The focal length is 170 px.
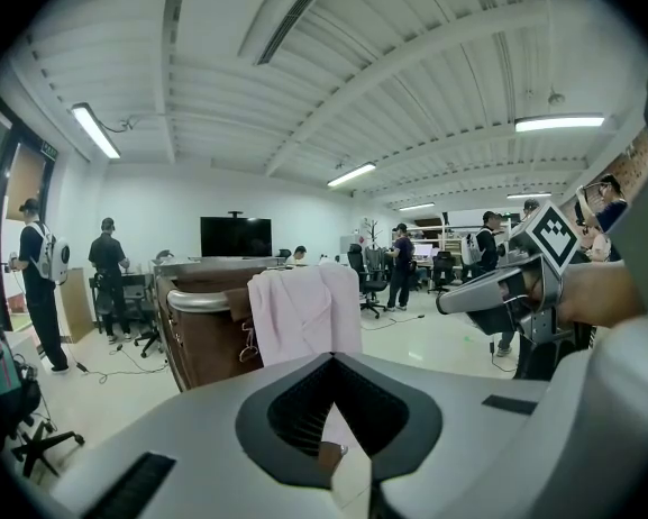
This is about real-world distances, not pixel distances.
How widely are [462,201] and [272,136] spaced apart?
218.31 inches

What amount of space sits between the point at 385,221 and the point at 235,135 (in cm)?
463.9

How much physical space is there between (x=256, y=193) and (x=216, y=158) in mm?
1069

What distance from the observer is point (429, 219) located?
525.9 cm

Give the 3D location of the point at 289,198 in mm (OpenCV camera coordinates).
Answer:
(-797, -1396, 3735)

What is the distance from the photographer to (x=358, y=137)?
2379 mm

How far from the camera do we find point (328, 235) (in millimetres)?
4422

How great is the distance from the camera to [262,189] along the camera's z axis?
3354mm

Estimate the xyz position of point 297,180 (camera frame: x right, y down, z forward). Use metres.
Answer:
(-0.647, -1.879, 3.820)

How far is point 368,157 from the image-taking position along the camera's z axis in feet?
9.909

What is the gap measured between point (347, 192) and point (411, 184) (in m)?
1.824

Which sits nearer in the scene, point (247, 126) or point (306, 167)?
point (247, 126)

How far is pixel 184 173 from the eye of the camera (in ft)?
7.925

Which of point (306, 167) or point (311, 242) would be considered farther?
point (311, 242)

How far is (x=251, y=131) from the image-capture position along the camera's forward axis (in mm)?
2142

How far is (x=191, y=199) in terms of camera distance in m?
2.553
